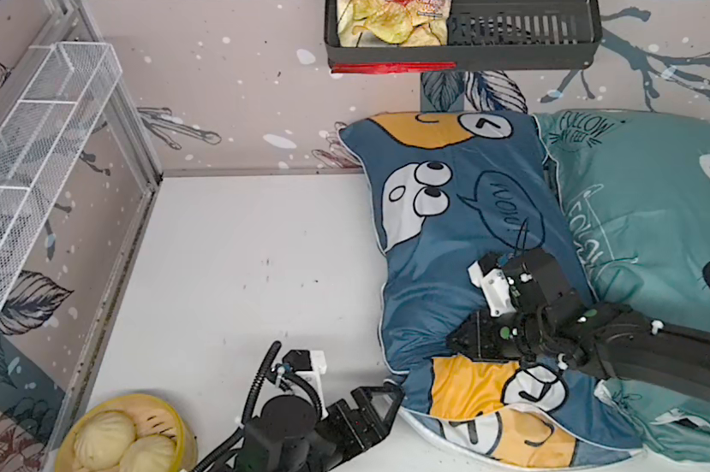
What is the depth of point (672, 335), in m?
0.60
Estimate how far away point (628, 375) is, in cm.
63.9
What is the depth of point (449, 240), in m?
0.94
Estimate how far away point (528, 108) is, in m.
1.20
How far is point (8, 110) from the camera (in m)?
0.81
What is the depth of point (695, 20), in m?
1.04
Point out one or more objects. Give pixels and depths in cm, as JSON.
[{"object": "black wire shelf basket", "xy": [498, 24], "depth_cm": 108.4}, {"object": "white wire mesh basket", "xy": [14, 165], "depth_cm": 81.3}]
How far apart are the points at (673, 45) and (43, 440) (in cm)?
120.0
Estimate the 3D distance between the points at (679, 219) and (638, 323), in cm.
35.3
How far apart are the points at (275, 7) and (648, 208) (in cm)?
67.7
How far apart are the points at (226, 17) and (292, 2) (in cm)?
11.8
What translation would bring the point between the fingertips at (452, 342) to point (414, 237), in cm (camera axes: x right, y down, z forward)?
-5.4, -15.1, 5.8
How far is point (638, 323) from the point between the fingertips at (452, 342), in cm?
31.7
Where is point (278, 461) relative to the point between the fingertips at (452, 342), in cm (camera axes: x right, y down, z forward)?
-19.1, 6.9, -26.8
